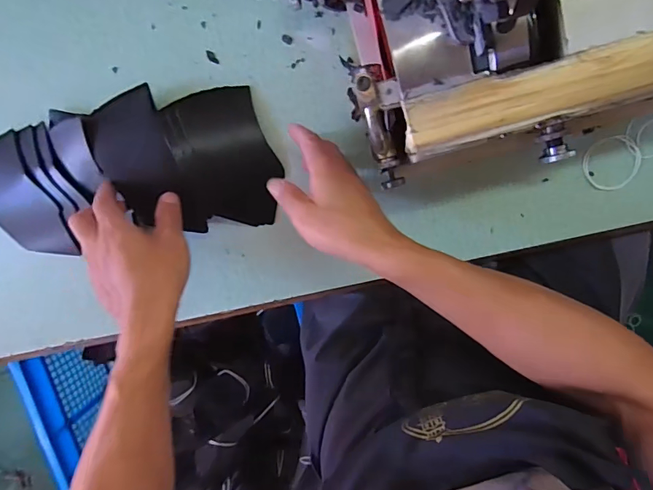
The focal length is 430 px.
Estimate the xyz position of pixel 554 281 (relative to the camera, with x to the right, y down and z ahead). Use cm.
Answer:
(26.4, 4.2, 46.3)

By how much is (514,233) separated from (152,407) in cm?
38.1

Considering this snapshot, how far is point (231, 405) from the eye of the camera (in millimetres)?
935

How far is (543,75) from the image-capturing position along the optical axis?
28.8 centimetres

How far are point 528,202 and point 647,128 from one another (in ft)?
0.478

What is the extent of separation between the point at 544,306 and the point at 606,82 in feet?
0.558

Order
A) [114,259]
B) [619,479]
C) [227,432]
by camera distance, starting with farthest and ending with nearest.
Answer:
[227,432]
[114,259]
[619,479]

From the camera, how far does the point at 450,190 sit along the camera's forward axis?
0.451 metres

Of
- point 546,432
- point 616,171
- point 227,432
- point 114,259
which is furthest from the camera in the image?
point 227,432

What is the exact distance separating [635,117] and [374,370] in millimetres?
385

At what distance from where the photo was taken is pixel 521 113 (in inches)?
11.87

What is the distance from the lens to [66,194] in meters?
0.487

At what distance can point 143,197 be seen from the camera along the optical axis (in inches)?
18.19

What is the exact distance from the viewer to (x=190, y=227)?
1.535 feet

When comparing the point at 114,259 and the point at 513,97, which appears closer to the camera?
the point at 513,97

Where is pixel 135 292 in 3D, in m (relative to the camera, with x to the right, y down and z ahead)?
(-0.150, 0.038, 0.370)

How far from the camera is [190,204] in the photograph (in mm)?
467

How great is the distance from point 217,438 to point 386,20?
0.913m

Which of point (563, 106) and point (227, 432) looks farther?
point (227, 432)

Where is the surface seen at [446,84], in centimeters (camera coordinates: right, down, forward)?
(8.8, -11.5, 30.2)

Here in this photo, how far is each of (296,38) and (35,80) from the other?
271 mm

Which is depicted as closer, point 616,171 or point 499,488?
point 499,488

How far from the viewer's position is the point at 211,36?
1.507ft
